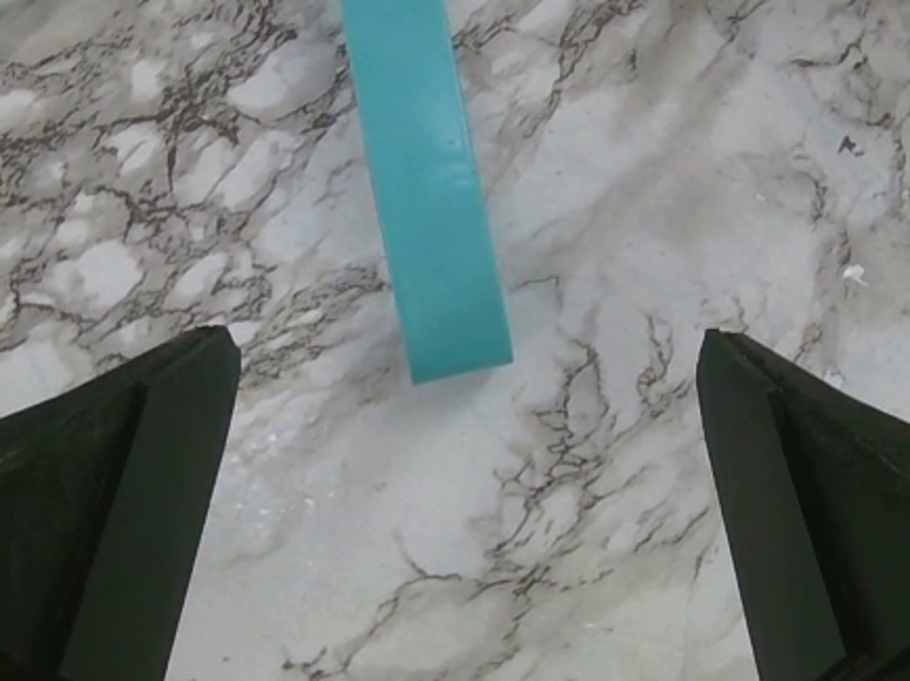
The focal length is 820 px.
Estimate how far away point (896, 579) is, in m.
0.076
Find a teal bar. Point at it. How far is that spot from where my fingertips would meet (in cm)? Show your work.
Where the fingertips would meet: at (464, 353), depth ≈ 14.9 cm
Teal bar: at (399, 40), depth ≈ 24.2 cm
Forward = object depth − fingertip depth = 24.2 − 14.9 = 9.3 cm
Right of the fingertips ≈ -2.3 cm
Down from the fingertips ≈ -8.0 cm
Distance = √(forward² + right² + down²) = √(9.3² + (-2.3)² + (-8.0)²) = 12.5 cm
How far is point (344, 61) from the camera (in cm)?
29.1
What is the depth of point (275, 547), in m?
0.276
